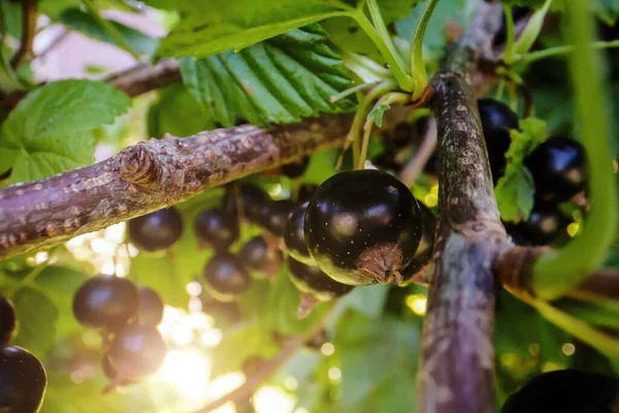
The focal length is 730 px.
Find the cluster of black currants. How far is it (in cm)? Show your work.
Pixel: (544, 171)
Edges: (493, 99), (564, 229)
Size in pixels = √((564 − 493)² + (229 − 99)²) = 148 px
Physical size ≈ 2.2 cm
Depth = focal length × physical size / size in pixels = 730 × 2.2 / 148 = 10.9 cm
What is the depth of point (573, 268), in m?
0.060
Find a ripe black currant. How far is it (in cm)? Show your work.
Pixel: (362, 227)
Edges: (305, 219), (420, 235)
Size in pixels = √((420 − 305)² + (235 − 219)²) = 116 px
Physical size ≈ 1.2 cm
Depth = focal length × physical size / size in pixels = 730 × 1.2 / 116 = 7.6 cm
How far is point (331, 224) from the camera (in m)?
0.080
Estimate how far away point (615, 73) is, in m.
0.150
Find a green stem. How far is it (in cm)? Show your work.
Pixel: (386, 53)
Edges: (357, 11), (412, 91)
Size in pixels = √((412 − 357)² + (91 − 11)²) = 97 px
Physical size ≈ 1.2 cm
Depth = focal length × physical size / size in pixels = 730 × 1.2 / 97 = 9.0 cm
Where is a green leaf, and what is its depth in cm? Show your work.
Pixel: (269, 81)
Edges: (189, 89), (346, 72)
Size in pixels = √((346 − 189)² + (89 − 72)²) = 158 px
Physical size ≈ 2.3 cm
Depth = focal length × physical size / size in pixels = 730 × 2.3 / 158 = 10.6 cm
